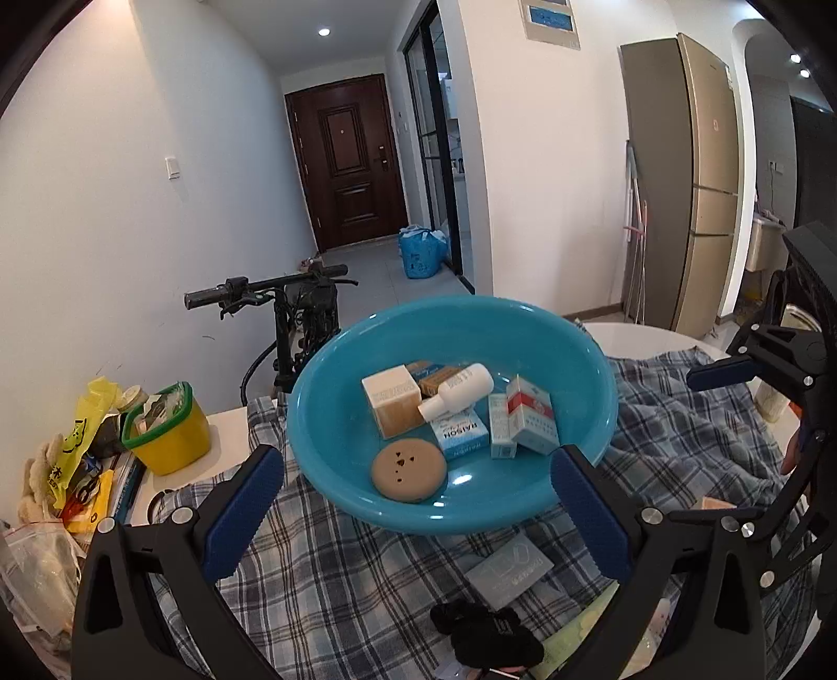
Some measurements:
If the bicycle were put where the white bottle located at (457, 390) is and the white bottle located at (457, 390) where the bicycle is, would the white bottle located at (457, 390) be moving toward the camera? no
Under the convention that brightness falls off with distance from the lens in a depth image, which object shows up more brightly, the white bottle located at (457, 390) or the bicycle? the white bottle
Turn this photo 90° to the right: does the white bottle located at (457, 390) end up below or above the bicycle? below
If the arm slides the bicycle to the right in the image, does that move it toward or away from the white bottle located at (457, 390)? toward
